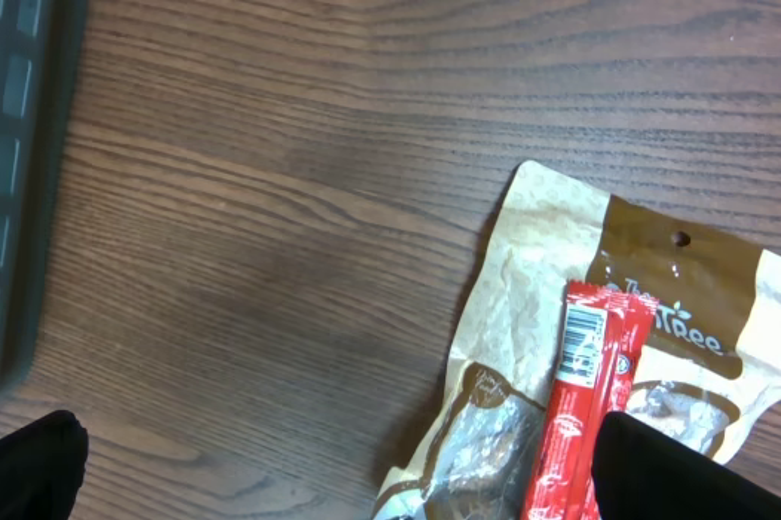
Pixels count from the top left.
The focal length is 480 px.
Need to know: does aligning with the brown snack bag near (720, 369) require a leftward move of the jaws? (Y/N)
N
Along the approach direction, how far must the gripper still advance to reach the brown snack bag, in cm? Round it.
9 cm in the pointing direction.
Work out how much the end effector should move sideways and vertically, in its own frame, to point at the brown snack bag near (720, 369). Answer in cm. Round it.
Shift 17 cm to the right and 6 cm down.
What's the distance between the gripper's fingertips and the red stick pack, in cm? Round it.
16 cm from the fingertips.
